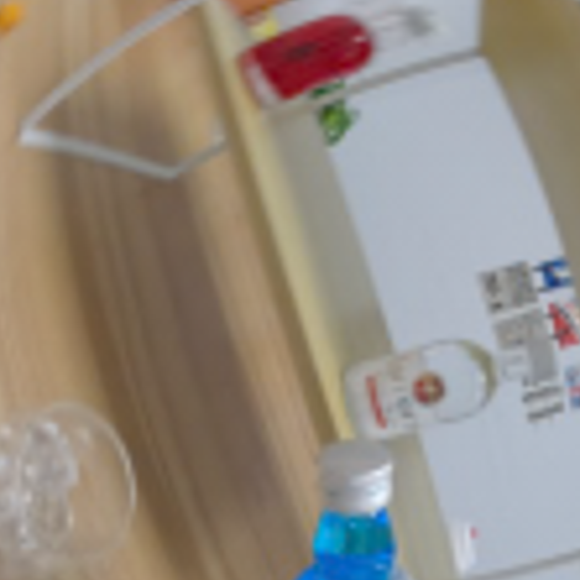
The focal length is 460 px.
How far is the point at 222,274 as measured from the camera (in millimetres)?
493

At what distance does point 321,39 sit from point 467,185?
73.89 inches

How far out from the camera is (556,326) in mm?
1751

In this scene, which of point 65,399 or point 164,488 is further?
point 164,488

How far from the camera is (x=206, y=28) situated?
0.21 metres

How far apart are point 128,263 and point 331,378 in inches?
8.69

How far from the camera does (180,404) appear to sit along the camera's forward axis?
0.35 meters

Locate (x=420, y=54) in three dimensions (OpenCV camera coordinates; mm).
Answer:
(485, -993, 1636)

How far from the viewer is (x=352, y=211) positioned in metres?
2.07

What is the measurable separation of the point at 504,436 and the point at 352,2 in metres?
1.86

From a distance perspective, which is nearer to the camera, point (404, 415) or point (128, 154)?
point (404, 415)

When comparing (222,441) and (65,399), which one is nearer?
(65,399)

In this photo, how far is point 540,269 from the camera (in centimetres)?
177.8

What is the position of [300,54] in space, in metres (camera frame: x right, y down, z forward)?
(0.002, -0.122, 0.211)

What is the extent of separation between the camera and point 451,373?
0.19 m

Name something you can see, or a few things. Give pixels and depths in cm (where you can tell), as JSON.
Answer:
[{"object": "white panel", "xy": [441, 190], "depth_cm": 192.8}, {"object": "clear glass bowl", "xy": [23, 483]}, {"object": "white-labelled bottle", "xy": [436, 389], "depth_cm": 18.7}, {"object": "wooden desk", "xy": [75, 295], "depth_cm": 28.7}]

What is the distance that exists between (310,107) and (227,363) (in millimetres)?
254

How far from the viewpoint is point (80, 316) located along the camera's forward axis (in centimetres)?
28.5
